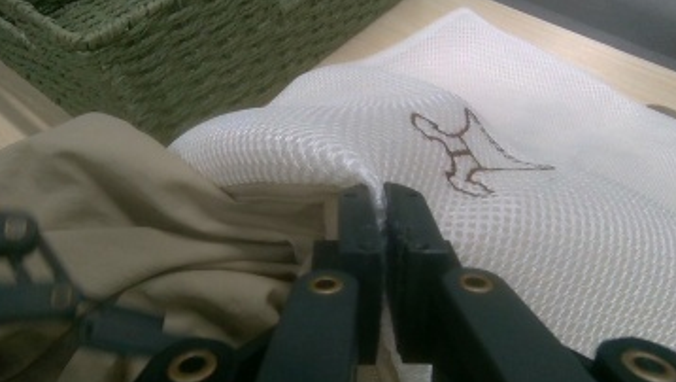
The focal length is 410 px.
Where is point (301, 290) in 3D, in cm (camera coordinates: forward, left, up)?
(6.8, 0.6, -1.7)

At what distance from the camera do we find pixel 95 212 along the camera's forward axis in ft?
0.43

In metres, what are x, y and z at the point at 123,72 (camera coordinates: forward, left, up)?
(0.237, 0.124, 0.069)

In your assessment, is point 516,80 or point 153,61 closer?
point 153,61

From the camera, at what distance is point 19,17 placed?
0.24m

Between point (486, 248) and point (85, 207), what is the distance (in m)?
0.13

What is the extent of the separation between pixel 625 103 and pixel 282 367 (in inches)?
16.21

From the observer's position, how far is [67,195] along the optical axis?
13.0 centimetres

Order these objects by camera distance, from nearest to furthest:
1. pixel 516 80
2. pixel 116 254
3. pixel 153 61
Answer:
1. pixel 116 254
2. pixel 153 61
3. pixel 516 80

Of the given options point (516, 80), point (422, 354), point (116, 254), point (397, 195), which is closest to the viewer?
point (422, 354)

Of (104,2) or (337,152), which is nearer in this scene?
(337,152)

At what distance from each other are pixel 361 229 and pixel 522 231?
0.275ft

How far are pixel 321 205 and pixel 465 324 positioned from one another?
2.59 inches

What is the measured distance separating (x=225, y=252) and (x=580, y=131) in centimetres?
32.0

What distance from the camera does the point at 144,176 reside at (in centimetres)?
12.3

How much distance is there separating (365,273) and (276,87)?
30.8 centimetres

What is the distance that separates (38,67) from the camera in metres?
0.30

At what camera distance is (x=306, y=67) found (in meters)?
0.38

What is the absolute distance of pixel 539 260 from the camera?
0.462 feet

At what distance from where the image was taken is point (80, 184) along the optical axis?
0.13 m

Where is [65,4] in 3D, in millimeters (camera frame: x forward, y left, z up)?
(407, 273, 186)

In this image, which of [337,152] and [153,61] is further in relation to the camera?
[153,61]

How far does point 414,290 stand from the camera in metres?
0.08
